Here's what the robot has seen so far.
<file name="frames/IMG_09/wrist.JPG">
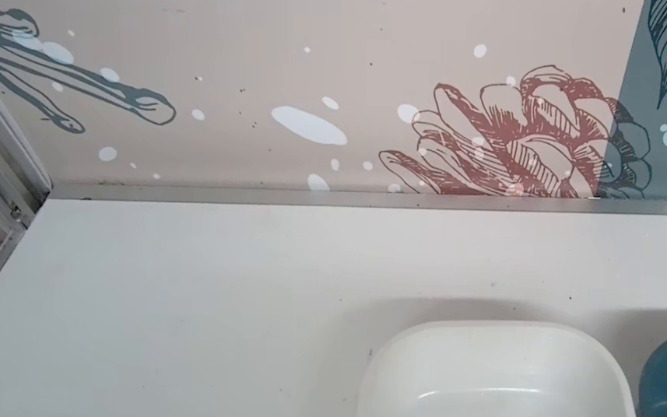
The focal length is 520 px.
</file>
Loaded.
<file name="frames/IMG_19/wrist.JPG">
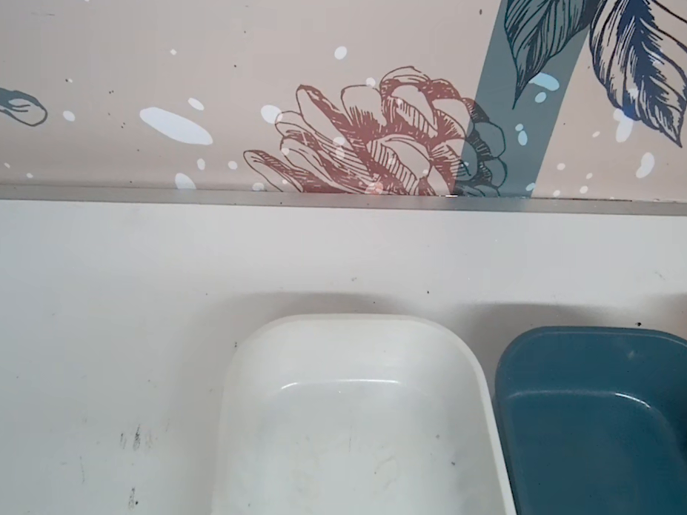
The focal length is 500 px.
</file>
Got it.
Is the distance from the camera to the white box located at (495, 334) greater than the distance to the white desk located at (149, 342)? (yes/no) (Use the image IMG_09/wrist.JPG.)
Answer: No
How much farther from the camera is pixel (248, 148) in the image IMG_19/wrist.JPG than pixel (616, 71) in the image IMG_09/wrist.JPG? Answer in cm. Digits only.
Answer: 7.4
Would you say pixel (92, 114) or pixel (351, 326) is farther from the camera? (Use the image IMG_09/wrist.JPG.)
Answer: pixel (92, 114)
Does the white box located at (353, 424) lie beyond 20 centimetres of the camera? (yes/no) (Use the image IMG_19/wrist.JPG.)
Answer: Yes
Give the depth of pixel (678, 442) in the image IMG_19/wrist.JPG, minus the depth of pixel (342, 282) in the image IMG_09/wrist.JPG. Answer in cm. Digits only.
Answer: -9.2
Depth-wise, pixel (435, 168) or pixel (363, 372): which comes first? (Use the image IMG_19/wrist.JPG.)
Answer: pixel (363, 372)
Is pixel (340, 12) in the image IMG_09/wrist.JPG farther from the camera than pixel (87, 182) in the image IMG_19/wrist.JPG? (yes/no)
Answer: No
